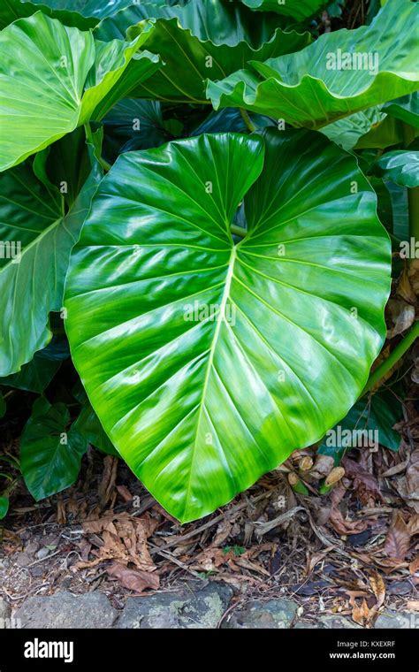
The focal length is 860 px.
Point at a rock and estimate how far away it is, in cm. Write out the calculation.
Pixel: (178, 608)
Edge pixels: (118, 619), (229, 601)
Size in pixels = √((229 − 118)² + (619 − 601)²) = 112 px
Real size ≈ 20.4 cm
Distance = focal length × real size / size in pixels = 860 × 20.4 / 112 = 156.6 cm
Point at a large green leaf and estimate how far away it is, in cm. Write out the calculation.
Pixel: (226, 308)
Edge pixels: (160, 501), (290, 133)
Size in pixels = √((290 − 160)² + (501 − 133)²) = 390 px
Real size ≈ 60.9 cm
Distance = focal length × real size / size in pixels = 860 × 60.9 / 390 = 134.3 cm
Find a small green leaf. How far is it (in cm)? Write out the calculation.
Pixel: (49, 450)
Edge pixels: (49, 496), (50, 404)
Size in pixels = √((50 − 49)² + (496 − 404)²) = 92 px
Real size ≈ 19.4 cm
Distance = focal length × real size / size in pixels = 860 × 19.4 / 92 = 181.3 cm
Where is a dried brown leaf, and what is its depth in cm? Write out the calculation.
Pixel: (133, 577)
Edge pixels: (106, 569), (159, 584)
Size in pixels = √((159 − 106)² + (584 − 569)²) = 55 px
Real size ≈ 10.6 cm
Distance = focal length × real size / size in pixels = 860 × 10.6 / 55 = 165.7 cm
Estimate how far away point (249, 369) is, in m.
1.31
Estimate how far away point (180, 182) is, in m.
1.41
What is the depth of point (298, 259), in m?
1.38
